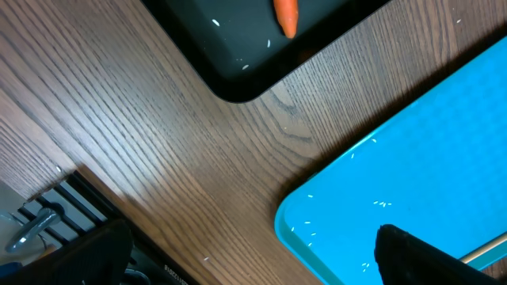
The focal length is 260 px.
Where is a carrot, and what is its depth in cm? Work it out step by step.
Location: (283, 16)
Opposite edges: (277, 19), (297, 19)
Size in the image = 297 - 277 = 20 px
Actual size ≈ 1.5 cm
Distance from the camera = focal length · actual size / size in the image = 260 · 1.5 / 20 = 19.5 cm
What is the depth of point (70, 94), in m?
0.211
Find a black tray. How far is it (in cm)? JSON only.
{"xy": [224, 47], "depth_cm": 20.9}
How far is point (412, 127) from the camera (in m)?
0.266
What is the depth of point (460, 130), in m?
0.276
